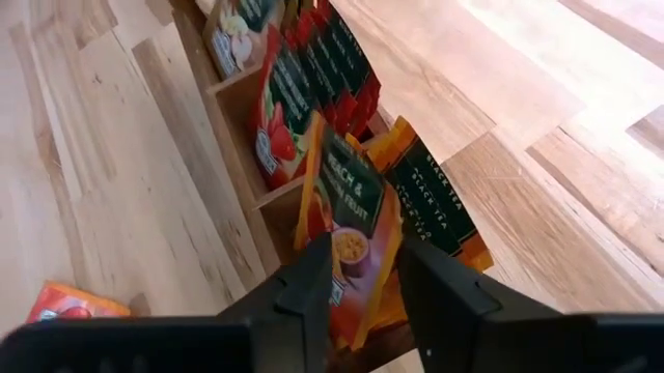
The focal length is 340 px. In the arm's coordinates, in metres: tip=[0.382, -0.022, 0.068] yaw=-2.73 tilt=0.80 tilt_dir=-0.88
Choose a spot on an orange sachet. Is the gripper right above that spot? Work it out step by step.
Orange sachet: at (348, 244)
Spot straight below the gripper: (372, 245)
Offset right in the picture ≈ -0.010 m
Offset up in the picture ≈ 0.002 m
Picture right, in the arm's axes = (cos(yaw), sin(yaw)) = (cos(-2.73), sin(-2.73)) = (-0.916, -0.400)
Picture up, in the arm's axes = (-sin(yaw), cos(yaw)) = (0.400, -0.916)
Move = offset right × picture right + offset up × picture up = -0.010 × (-0.916, -0.400) + 0.002 × (0.400, -0.916) = (0.010, 0.002) m
Goal = tip + move = (0.382, -0.022) + (0.010, 0.002) = (0.392, -0.020) m
Length of the move = √(0.010² + 0.002²) = 0.010 m
Lined up (within 0.02 m)? 0.010 < 0.02, so yes
